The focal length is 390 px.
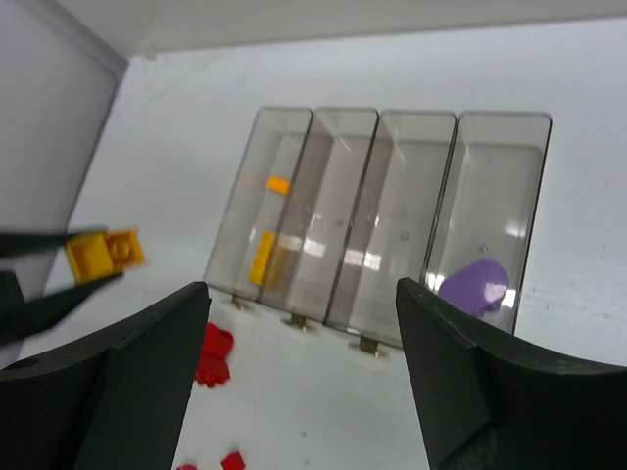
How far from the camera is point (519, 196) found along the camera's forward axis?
14.91 inches

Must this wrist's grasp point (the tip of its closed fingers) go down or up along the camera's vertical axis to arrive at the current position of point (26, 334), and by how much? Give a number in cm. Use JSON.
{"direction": "down", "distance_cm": 5.2}

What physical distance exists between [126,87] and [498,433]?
0.81 metres

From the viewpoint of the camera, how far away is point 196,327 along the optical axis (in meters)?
0.13

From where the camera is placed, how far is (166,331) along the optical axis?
0.351ft

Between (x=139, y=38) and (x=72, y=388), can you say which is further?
(x=139, y=38)

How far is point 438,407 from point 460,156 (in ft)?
1.19

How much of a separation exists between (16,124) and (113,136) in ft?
0.52

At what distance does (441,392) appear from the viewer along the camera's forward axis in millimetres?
97

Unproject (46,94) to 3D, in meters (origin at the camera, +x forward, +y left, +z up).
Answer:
(0.699, 0.491, 0.262)

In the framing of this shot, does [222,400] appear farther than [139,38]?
No

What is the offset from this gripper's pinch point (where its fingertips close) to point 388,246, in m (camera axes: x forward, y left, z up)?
(0.272, -0.084, 0.010)

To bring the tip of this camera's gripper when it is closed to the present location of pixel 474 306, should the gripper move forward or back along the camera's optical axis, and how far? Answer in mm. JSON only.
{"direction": "forward", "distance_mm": 191}

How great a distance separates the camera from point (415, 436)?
36.4 centimetres

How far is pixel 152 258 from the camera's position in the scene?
567mm

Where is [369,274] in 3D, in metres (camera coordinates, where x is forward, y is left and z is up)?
(0.422, -0.059, -0.040)

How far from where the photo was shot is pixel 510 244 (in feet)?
1.22

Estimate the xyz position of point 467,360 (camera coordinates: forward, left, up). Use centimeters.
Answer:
(8.0, -3.2, -2.6)

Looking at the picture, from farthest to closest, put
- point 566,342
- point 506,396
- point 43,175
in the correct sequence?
point 43,175
point 566,342
point 506,396

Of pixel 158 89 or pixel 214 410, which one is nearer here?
pixel 214 410

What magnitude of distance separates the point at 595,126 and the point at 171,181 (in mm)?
538

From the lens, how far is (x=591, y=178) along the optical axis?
35.7 cm

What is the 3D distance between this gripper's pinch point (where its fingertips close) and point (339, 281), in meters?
0.29

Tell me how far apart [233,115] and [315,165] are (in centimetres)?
17.5

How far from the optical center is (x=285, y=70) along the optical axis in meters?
0.55

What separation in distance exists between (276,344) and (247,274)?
0.316ft

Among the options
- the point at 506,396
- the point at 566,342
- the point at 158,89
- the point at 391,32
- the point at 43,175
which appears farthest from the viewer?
the point at 43,175
